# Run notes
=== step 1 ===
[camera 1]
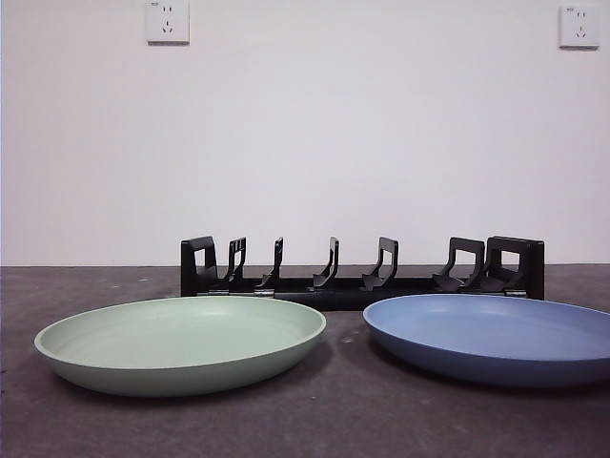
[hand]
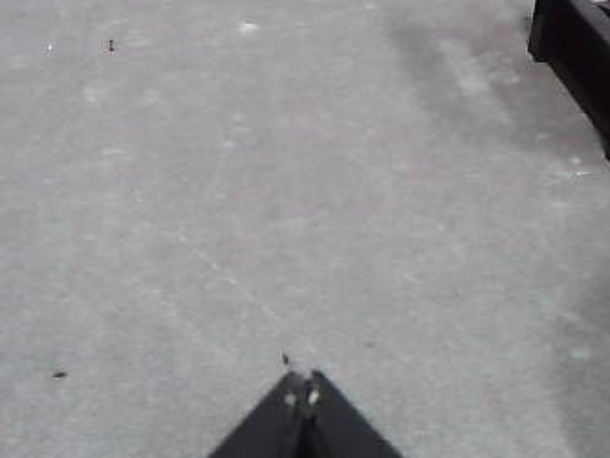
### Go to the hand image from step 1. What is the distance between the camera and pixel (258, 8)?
about 48.7 centimetres

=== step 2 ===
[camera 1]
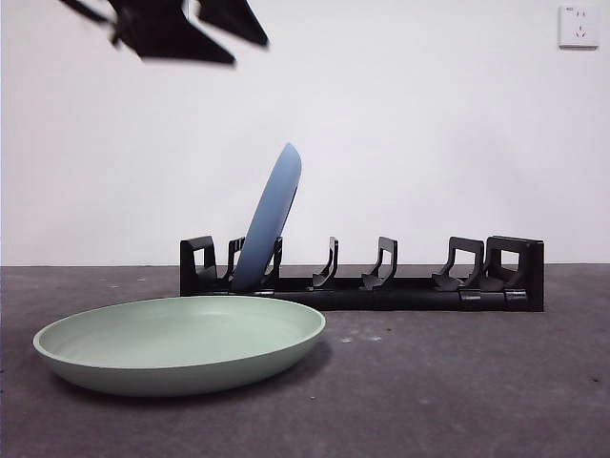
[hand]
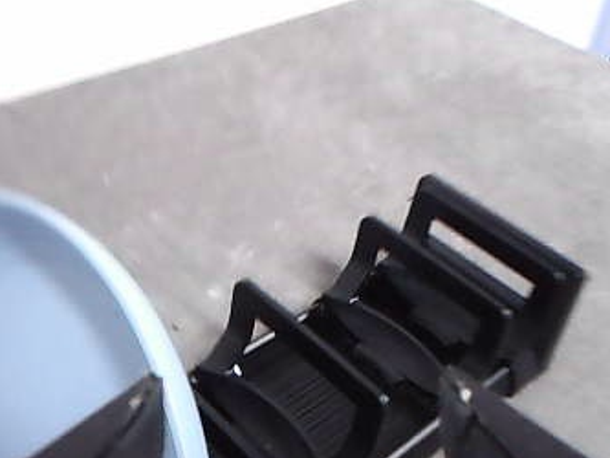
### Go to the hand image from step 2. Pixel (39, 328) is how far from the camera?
about 30.3 centimetres

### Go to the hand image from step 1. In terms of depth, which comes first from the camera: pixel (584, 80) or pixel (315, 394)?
pixel (315, 394)

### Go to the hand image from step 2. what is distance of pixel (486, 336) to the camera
about 43.9 centimetres

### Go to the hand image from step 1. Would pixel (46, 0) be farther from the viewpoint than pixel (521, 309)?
yes

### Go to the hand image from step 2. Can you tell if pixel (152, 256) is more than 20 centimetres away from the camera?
yes

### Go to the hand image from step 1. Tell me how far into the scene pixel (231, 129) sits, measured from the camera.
about 37.8 centimetres

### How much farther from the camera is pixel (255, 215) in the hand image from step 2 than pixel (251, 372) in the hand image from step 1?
32.8 centimetres

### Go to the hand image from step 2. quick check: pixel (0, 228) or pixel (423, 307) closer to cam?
pixel (0, 228)

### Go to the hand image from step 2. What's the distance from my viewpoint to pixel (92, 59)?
about 70.5 centimetres

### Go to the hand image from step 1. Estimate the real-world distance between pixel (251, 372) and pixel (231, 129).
about 14.9 centimetres

